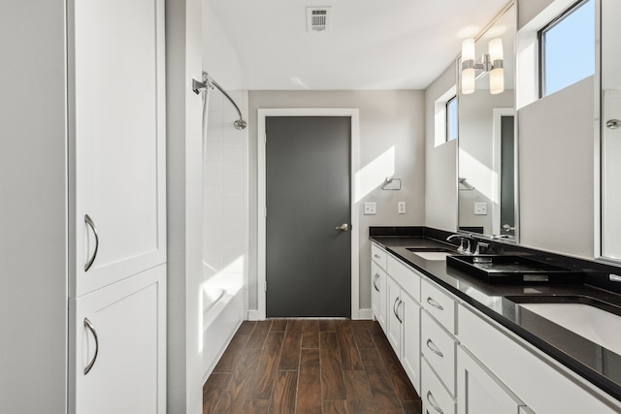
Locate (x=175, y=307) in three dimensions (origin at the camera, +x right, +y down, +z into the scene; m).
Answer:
(-0.55, 0.41, 1.34)

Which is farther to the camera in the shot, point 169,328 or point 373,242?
point 373,242

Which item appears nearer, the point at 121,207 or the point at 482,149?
the point at 121,207

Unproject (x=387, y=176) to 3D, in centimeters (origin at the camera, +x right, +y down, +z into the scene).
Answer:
(81, -31, 344)

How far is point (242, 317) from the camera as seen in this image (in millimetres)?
3336

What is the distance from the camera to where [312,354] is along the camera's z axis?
2613 mm

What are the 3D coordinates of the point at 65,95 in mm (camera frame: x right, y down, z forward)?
(-611, -278, 820)

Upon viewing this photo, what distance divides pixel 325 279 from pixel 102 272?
2.66m

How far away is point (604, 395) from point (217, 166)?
2.97 metres

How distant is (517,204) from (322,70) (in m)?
1.91

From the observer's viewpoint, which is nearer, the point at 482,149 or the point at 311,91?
the point at 482,149

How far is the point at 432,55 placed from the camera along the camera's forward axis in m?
2.61

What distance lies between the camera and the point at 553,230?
160 cm

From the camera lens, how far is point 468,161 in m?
2.46

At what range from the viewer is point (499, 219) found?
80.4 inches

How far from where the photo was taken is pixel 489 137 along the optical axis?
7.03 ft

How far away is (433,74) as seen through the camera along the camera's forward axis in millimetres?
2994

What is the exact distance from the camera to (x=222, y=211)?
3.13 meters

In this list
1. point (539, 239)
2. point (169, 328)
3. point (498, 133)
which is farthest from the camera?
point (498, 133)

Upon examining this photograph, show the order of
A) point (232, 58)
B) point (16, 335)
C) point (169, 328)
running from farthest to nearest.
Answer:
point (232, 58)
point (169, 328)
point (16, 335)

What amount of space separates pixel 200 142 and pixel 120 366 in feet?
3.00

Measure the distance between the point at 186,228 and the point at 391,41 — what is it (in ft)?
6.45

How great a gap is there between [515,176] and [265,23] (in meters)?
1.81
